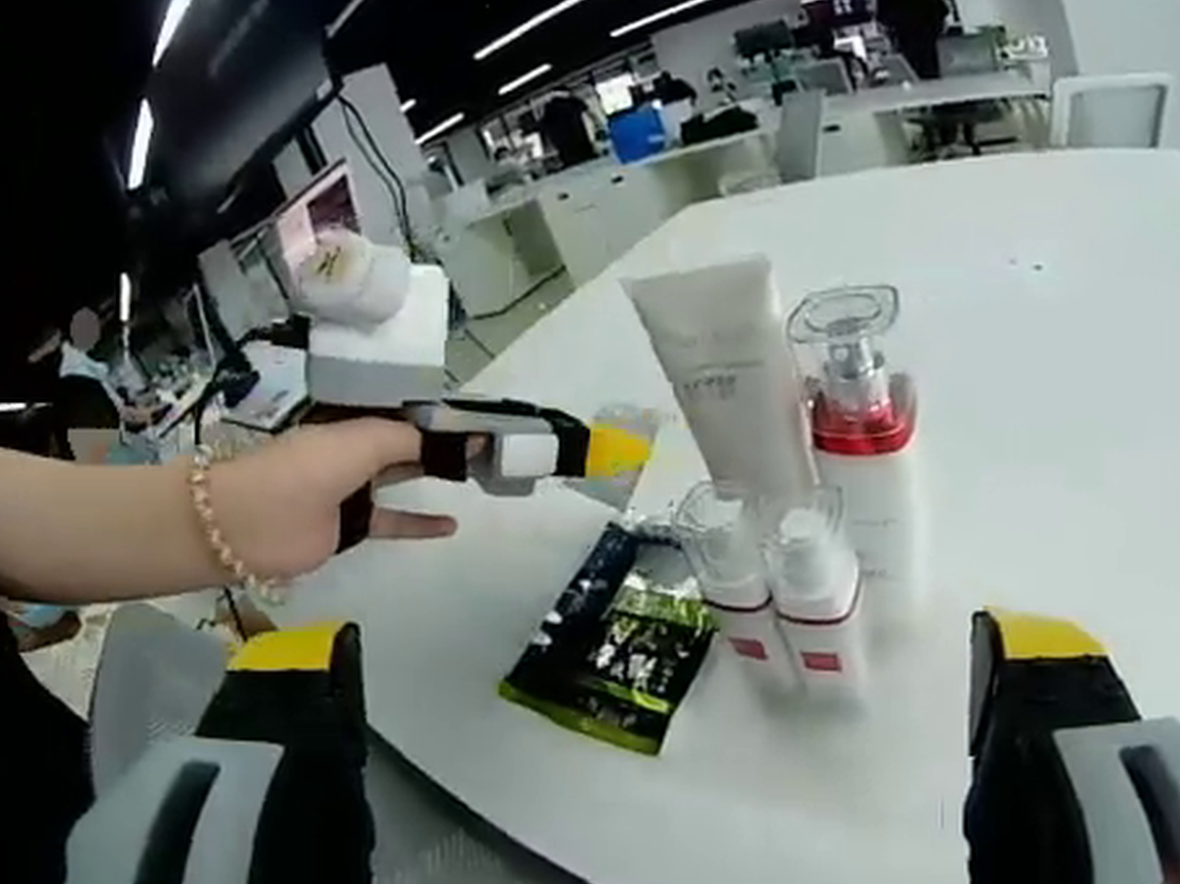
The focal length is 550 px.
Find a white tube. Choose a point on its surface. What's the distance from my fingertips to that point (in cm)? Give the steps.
Where the fingertips would meet: pixel (710, 608), depth ≈ 12.8 cm
White tube: pixel (710, 318), depth ≈ 20.4 cm
Forward = object depth − fingertip depth = 20.4 − 12.8 = 7.6 cm
Right of the fingertips ≈ 0.6 cm
Down from the fingertips ≈ -8.0 cm
Straight-line distance = √(forward² + right² + down²) = √(7.6² + 0.6² + (-8.0)²) = 11.1 cm
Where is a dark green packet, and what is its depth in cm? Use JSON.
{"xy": [606, 666], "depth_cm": 27.8}
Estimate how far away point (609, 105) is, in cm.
548.5
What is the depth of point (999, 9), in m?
4.03
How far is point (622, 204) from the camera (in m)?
2.81
